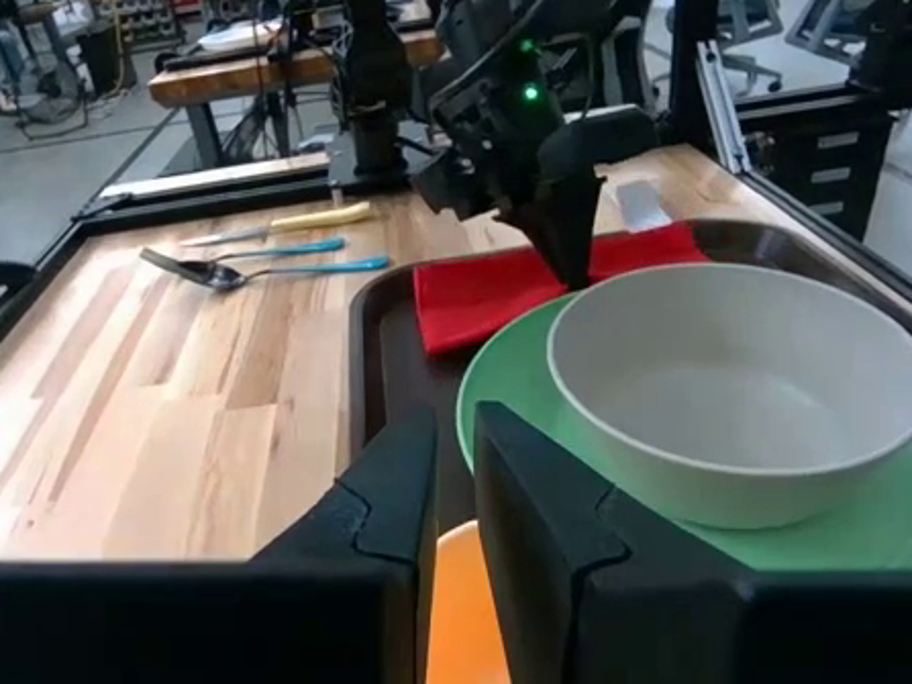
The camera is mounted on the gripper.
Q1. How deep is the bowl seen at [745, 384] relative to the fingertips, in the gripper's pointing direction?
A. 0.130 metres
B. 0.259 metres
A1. B

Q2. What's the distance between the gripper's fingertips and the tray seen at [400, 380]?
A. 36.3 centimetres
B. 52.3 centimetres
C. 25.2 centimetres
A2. A

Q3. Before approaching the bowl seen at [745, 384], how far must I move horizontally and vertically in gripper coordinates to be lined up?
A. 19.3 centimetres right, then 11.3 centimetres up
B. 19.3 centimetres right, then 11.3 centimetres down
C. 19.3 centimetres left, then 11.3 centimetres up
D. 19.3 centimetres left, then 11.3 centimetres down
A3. B

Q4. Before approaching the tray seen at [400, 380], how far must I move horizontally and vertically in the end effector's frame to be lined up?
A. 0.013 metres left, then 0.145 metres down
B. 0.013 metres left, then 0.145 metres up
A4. A

